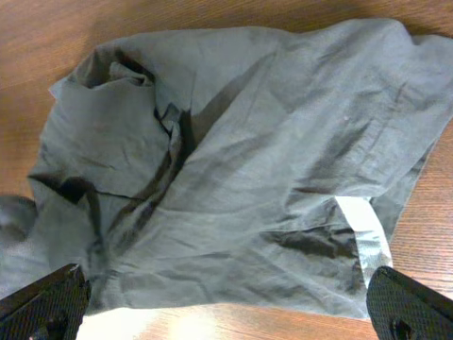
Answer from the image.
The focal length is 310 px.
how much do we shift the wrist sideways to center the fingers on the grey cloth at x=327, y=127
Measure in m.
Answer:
The horizontal offset in the image from the tool tip to the grey cloth at x=327, y=127 is 0.070 m to the right.
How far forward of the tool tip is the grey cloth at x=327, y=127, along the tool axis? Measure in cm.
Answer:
Counting only the direction the gripper points, the grey cloth at x=327, y=127 is ahead of the jaw tips by 13.8 cm.
